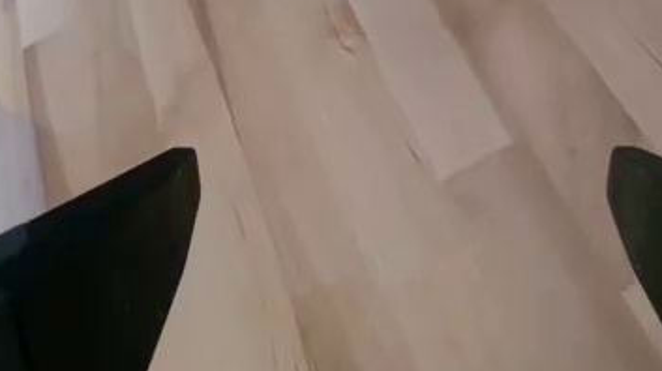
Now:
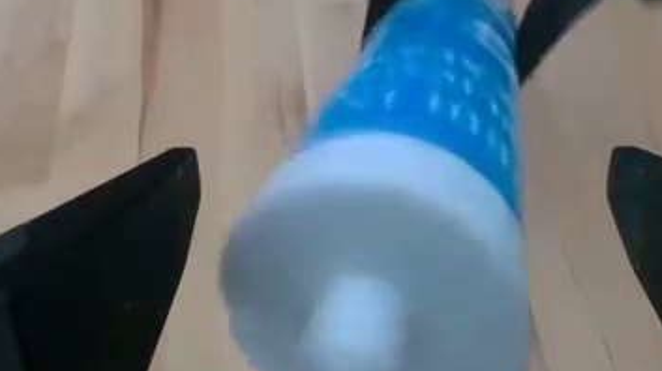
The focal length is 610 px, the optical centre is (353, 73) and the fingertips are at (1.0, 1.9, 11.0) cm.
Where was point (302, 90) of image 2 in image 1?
[348, 6]
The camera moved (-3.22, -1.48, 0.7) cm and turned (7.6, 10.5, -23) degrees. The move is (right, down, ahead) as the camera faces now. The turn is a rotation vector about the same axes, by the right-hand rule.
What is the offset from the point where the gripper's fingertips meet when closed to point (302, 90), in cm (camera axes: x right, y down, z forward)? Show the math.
In image 1: (348, 6)
Lens distortion: small
Corrected for the turn = (348, 6) rotated by (-7.6, -10.5, 23) degrees = (249, 66)
Disparity in x = 249 - 302 = -53 px
Pixels from centre = 249 - 353 = -104 px
Depth = (focal length * move right - pixels from centre * move ahead) / disparity = (610 * (-3.22) - (-104) * 0.7) / (-53) = (-1964.2 - (-72.8)) / (-53) = -1891.4 / (-53) = 35.7 cm
Right of the camera = (x - centre x) * depth / focal length = (302 - 353) * 35.7 / 610 = -3.0 cm
Down from the camera = (y - centre y) * depth / focal length = (90 - 73) * 35.7 / 610 = 1.0 cm
From the fingertips = (right, down, depth) - fingertips = (-3.0, 1.0, 35.7) - (1.0, 1.9, 11.0) = (-4.0, -0.9, 24.7) cm
Between the fingers? no
